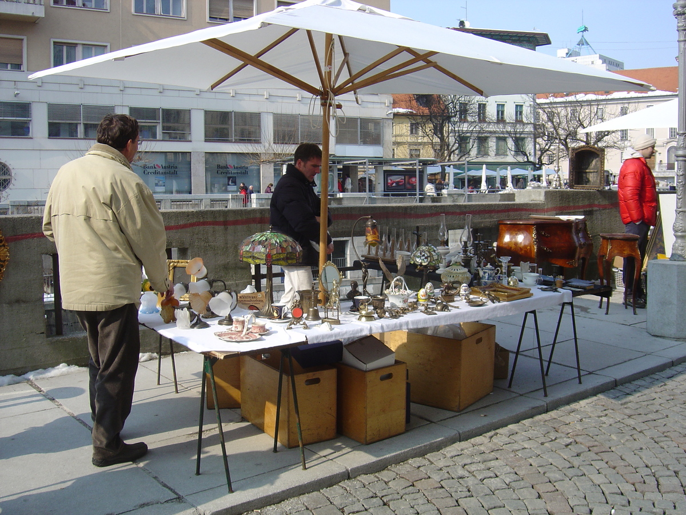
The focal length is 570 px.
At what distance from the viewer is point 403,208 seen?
23.8 ft

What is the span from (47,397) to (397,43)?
145 inches

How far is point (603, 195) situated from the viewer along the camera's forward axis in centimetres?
978

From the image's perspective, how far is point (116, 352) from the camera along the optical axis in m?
3.22

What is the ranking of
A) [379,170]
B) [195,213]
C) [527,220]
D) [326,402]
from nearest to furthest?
1. [326,402]
2. [195,213]
3. [527,220]
4. [379,170]

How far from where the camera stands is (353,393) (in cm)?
369

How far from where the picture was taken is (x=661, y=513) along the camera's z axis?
3049 millimetres

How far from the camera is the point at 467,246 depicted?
5238 millimetres

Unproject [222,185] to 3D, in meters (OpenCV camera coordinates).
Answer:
(-6.86, -4.09, 32.72)

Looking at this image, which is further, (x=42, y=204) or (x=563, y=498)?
(x=42, y=204)

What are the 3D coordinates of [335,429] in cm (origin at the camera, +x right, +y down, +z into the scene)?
(-5, 113, 376)

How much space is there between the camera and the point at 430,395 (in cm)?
438

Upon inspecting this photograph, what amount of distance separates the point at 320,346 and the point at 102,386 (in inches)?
51.9

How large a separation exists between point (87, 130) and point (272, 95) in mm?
10443

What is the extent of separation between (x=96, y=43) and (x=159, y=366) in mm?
31610

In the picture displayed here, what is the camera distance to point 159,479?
3168 millimetres

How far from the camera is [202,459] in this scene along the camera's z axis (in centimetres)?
342

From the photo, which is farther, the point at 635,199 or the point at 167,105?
the point at 167,105

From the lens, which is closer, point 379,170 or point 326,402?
point 326,402

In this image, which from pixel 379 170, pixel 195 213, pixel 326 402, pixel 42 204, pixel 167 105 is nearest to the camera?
pixel 326 402

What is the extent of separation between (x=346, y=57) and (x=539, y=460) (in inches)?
128

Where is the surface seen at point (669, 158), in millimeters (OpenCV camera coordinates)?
(34028, -10330, 59781)

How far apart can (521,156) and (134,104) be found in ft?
130
